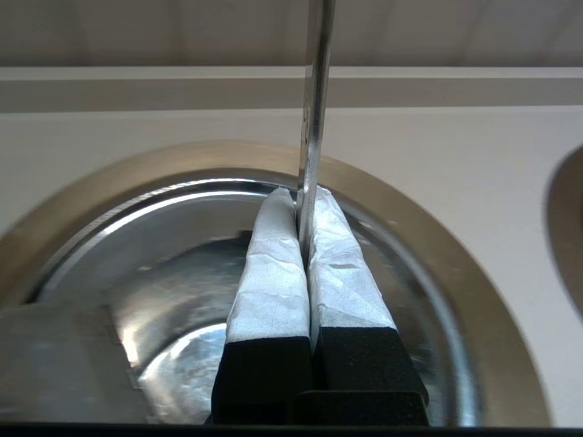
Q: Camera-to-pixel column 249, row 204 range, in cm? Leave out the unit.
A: 24.7
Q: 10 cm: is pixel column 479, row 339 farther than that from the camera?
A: yes
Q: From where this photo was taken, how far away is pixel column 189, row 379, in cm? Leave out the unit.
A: 18.1
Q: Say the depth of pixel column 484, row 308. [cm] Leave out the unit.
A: 23.0
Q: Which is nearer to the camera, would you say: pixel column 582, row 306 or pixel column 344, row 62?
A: pixel column 582, row 306
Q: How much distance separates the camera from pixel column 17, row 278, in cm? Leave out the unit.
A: 19.6
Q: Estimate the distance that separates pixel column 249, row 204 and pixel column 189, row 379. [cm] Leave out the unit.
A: 10.9
